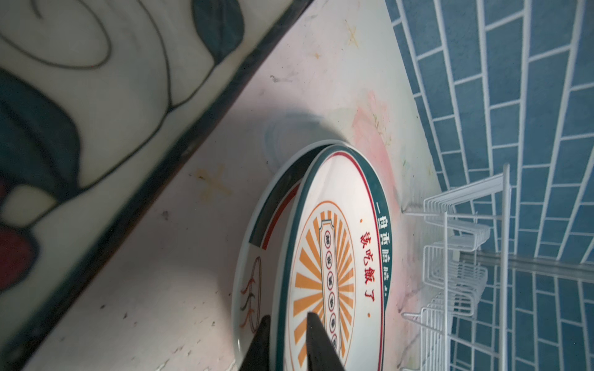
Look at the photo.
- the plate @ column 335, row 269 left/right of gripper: Right
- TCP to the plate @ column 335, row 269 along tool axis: 3 inches
